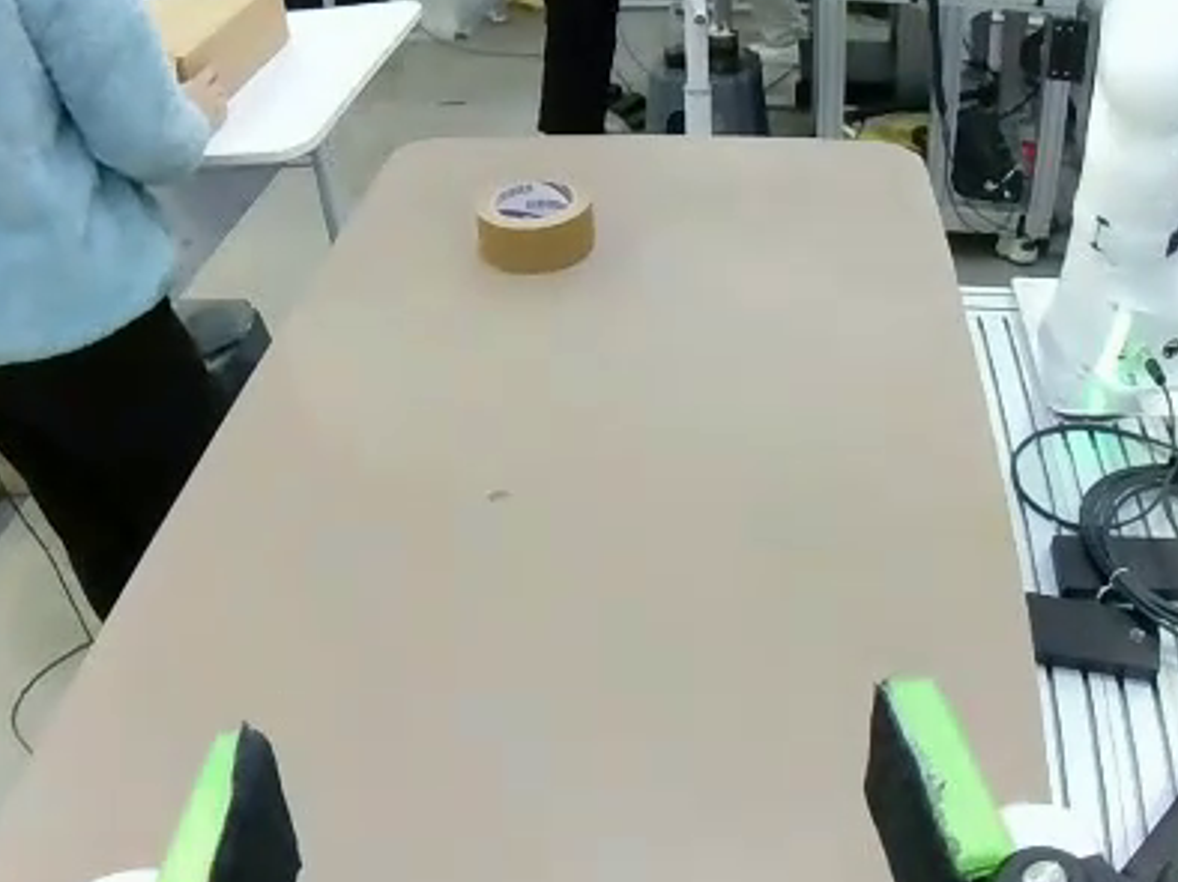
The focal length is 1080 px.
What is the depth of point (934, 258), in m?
0.937
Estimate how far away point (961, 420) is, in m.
0.763
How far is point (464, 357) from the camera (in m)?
0.889
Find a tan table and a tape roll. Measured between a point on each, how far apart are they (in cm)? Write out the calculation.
Tan table: at (683, 590), depth ≈ 67.0 cm
Tape roll: at (533, 225), depth ≈ 96.0 cm
Offset across the image ≈ 29.3 cm
Depth offset = 96.0 − 67.0 = 29.0 cm
Total distance = √(offset across the image² + depth offset²) = √(29.3² + 29.0²) = 41.2 cm
